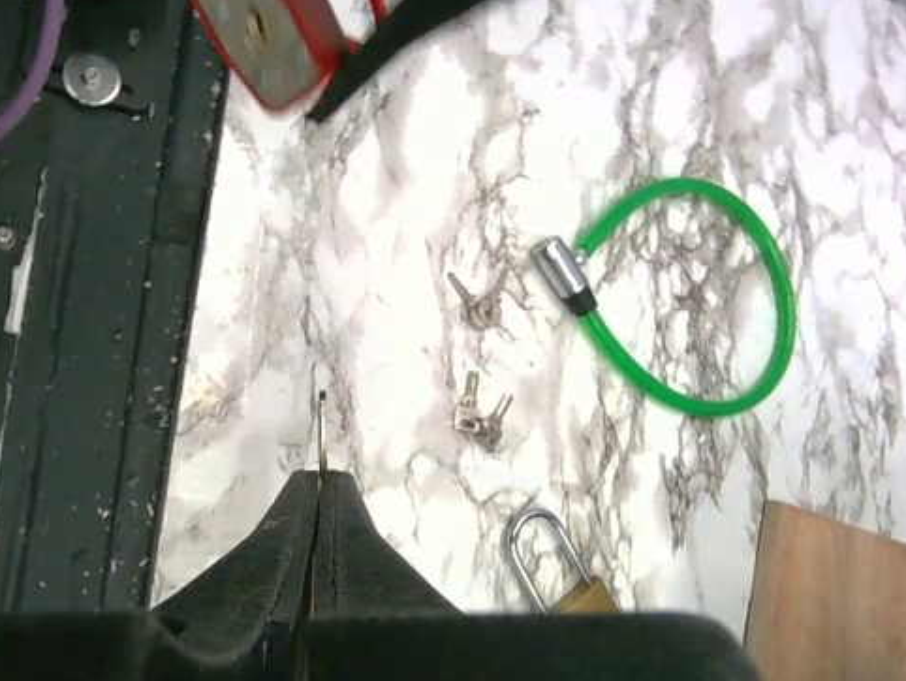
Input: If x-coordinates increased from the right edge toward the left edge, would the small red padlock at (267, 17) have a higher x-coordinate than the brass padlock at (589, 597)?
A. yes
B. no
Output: A
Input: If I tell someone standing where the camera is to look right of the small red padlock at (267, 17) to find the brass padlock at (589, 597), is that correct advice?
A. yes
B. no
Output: A
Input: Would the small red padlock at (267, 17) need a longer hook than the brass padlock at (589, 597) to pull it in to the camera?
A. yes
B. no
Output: B
